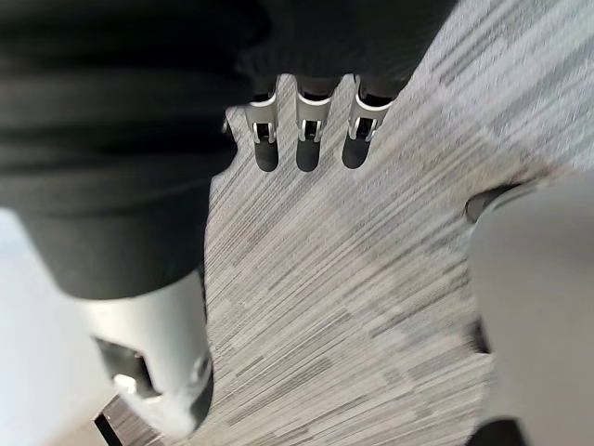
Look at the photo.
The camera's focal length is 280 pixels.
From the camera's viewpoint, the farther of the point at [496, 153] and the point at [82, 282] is the point at [496, 153].
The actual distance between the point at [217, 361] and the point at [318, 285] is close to 464 mm.
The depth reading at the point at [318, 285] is 670 mm.
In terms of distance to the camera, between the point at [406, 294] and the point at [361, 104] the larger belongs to the point at [406, 294].
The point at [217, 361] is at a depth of 889 mm.
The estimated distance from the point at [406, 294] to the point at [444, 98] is 374 mm.
